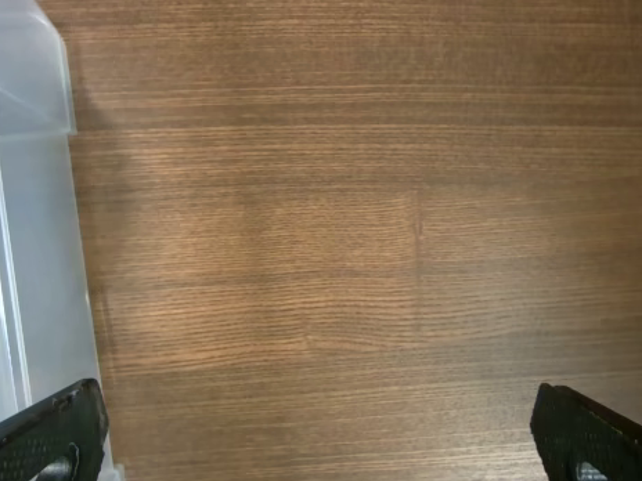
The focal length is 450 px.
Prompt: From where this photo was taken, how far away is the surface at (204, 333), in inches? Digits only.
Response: 11

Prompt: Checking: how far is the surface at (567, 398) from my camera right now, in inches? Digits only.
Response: 3

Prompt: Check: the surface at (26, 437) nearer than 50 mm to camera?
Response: No

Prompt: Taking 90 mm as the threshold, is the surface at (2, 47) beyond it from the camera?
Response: Yes

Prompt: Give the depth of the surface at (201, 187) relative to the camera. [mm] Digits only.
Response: 279

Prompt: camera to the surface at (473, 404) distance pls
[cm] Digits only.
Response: 29

